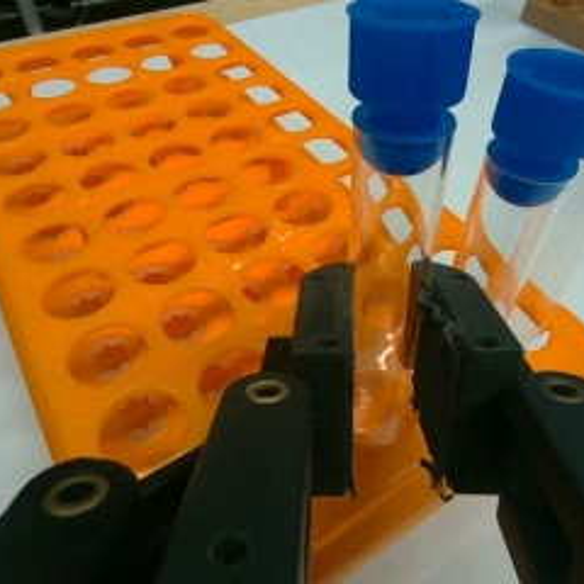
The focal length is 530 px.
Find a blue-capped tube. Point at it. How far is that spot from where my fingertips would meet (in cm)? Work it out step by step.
Where the fingertips would meet: at (378, 327), depth ≈ 11.4 cm
Blue-capped tube: at (560, 88), depth ≈ 7.1 cm
Forward = object depth - fingertip depth = 7.1 - 11.4 = -4.3 cm
Right of the fingertips ≈ 2.1 cm
Down from the fingertips ≈ -3.5 cm
Straight-line distance = sqrt(forward^2 + right^2 + down^2) = sqrt((-4.3)^2 + 2.1^2 + (-3.5)^2) = 5.9 cm
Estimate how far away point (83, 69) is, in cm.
21.8
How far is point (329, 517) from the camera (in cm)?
10.0
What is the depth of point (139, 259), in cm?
14.8
